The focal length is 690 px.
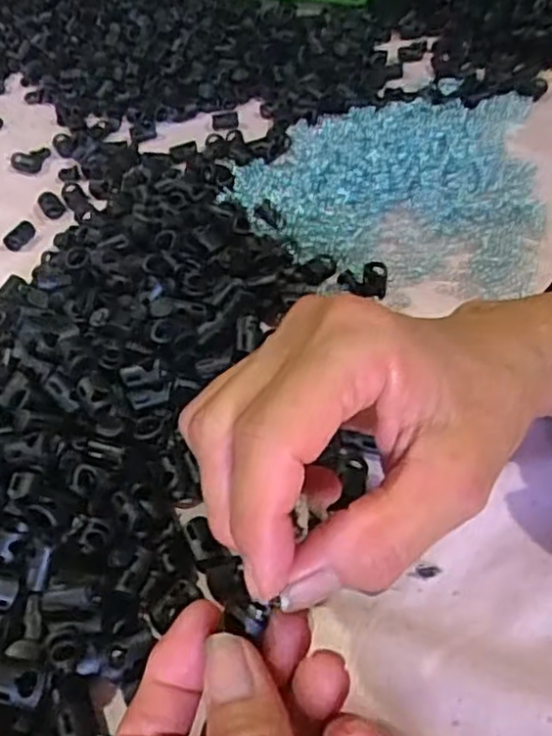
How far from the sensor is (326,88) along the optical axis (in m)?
0.50

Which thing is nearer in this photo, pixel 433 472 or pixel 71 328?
pixel 433 472

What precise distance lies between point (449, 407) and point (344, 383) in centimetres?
3.8

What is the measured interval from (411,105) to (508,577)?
0.34 metres

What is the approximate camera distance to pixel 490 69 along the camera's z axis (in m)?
0.53

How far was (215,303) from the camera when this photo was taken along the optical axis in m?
0.34

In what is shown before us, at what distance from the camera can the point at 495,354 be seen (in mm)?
232

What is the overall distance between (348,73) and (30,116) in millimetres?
249

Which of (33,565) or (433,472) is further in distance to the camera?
(33,565)

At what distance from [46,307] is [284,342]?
0.549ft

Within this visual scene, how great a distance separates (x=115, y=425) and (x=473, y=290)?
0.21 meters

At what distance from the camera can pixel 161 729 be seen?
0.671ft

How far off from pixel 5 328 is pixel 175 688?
19.9cm

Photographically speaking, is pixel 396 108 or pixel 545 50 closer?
pixel 396 108

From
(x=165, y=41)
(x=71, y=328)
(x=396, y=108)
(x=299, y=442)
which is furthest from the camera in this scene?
(x=165, y=41)

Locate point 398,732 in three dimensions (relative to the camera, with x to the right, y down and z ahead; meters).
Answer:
(0.040, 0.119, 0.238)

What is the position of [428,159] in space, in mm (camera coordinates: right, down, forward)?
(96, -133, 440)

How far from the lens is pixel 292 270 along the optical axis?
1.202 ft

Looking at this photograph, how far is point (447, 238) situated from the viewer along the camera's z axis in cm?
40.5

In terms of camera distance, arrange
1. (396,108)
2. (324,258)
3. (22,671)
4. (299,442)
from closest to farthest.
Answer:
(299,442), (22,671), (324,258), (396,108)

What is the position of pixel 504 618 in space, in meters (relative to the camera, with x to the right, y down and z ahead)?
(0.082, 0.090, 0.263)

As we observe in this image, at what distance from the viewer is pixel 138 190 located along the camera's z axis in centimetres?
42.6

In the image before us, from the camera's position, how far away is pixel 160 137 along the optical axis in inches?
19.56
